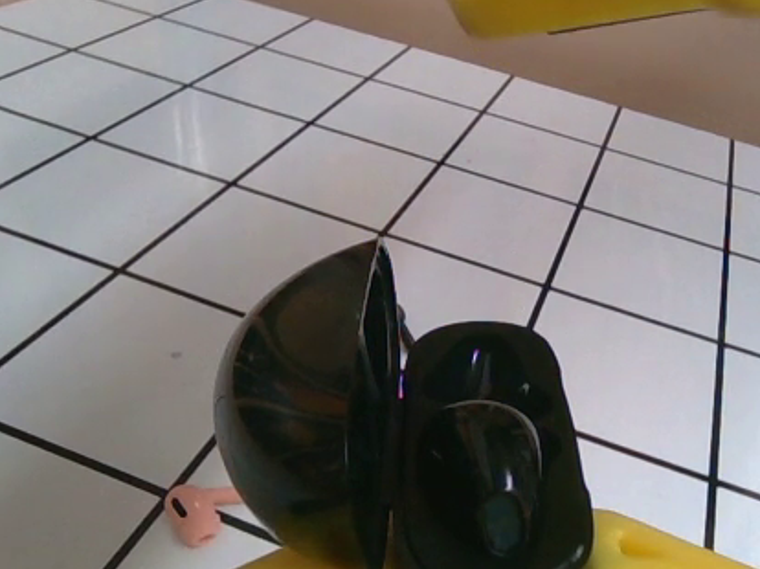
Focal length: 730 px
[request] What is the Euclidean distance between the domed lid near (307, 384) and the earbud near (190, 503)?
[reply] Approx. 8.5 in
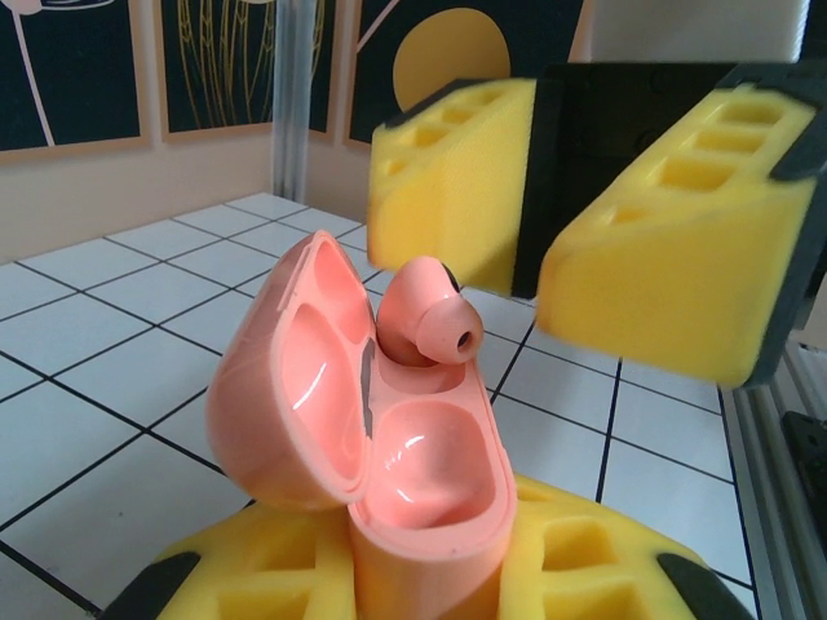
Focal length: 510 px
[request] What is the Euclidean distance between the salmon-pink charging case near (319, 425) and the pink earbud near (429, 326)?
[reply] Approx. 1.2 in
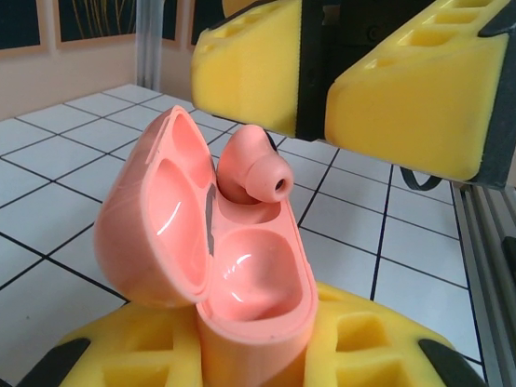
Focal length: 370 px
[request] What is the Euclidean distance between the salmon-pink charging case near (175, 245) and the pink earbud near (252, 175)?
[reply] Approx. 1.1 in
